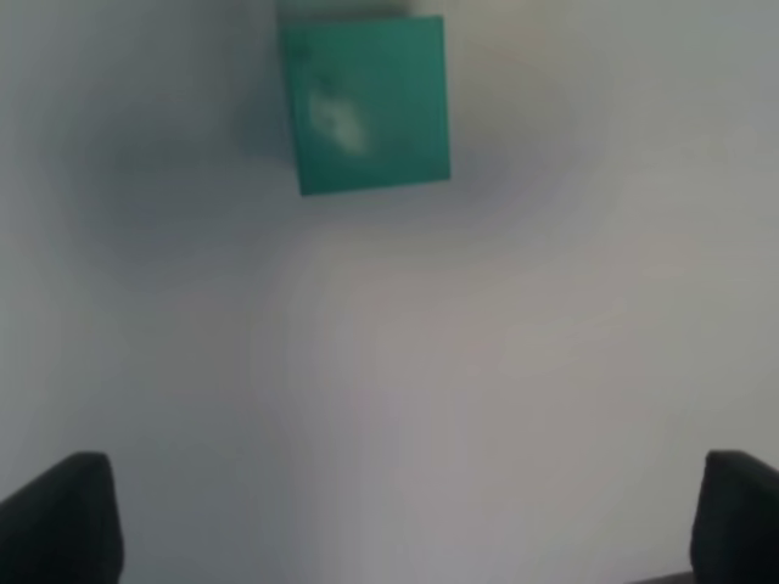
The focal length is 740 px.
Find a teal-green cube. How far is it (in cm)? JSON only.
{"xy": [366, 79], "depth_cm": 18.1}
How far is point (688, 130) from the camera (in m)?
0.246
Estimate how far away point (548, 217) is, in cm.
24.6
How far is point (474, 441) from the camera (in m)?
0.263
